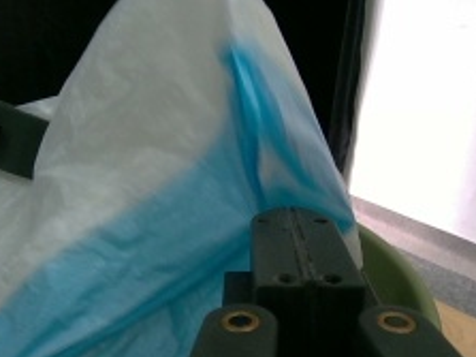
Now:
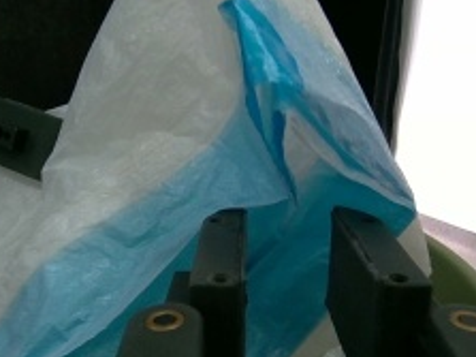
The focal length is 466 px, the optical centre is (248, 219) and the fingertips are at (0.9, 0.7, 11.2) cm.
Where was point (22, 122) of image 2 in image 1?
out of view
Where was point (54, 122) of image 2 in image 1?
[32, 121]
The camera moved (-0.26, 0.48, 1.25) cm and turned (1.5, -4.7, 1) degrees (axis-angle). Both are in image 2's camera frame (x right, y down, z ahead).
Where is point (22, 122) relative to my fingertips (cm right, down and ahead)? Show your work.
Match in image 1: out of view, so can't triangulate
Estimated depth ≈ 16.2 cm
Right of the camera = (x - centre x) × depth / focal length = (22 - 248) × 16.2 / 466 = -7.9 cm
Down from the camera = (y - centre y) × depth / focal length = (122 - 219) × 16.2 / 466 = -3.4 cm
From the fingertips = (right, down, depth) - fingertips = (-7.9, -3.4, 16.2) - (0.9, 0.7, 11.2) = (-8.8, -4.1, 5.0) cm
Between the fingers? no
